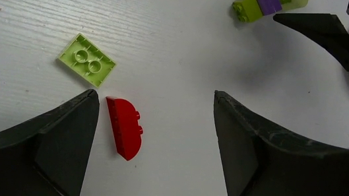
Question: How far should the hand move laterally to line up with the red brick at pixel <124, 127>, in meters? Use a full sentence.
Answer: The left/right gap between the gripper fingers and the red brick at pixel <124, 127> measures 0.035 m to the left.

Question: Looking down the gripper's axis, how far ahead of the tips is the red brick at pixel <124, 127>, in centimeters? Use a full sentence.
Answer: The along-axis distance from the fingertips to the red brick at pixel <124, 127> works out to 3.4 cm.

